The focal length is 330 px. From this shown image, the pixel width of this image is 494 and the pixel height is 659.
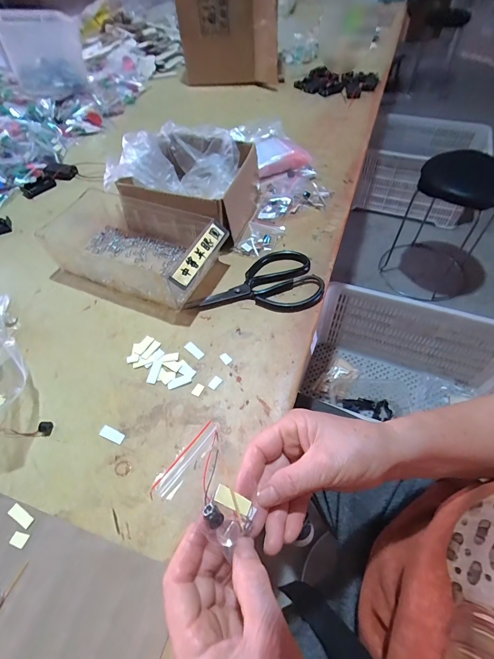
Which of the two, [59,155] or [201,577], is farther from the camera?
[59,155]

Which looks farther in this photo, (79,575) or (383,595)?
(383,595)

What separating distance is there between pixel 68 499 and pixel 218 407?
0.547 ft

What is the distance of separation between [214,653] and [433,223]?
195.8 cm

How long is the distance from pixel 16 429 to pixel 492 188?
1325 mm

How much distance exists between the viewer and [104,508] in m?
0.306

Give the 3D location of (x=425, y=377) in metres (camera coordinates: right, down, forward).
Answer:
(0.631, 0.171, 1.151)

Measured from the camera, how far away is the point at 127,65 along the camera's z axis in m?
0.961

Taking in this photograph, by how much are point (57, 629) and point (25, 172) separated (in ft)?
2.453

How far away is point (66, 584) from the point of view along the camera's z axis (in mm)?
272

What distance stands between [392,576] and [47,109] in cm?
104.0

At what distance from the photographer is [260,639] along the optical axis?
0.180m

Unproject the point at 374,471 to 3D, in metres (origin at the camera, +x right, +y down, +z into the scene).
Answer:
(0.095, 0.106, 0.243)

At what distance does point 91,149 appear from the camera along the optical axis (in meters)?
0.743

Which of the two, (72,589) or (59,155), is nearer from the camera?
(72,589)

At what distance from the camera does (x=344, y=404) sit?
109.5 cm

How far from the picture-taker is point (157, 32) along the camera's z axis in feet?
3.401

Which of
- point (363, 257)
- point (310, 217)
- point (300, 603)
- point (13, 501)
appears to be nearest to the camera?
point (13, 501)

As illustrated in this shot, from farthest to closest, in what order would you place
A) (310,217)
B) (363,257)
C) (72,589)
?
(363,257), (310,217), (72,589)

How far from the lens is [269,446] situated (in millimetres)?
262

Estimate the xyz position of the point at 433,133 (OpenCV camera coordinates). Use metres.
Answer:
(0.985, -1.036, 1.724)

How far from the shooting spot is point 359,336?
1.169 meters

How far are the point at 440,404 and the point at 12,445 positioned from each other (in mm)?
1189
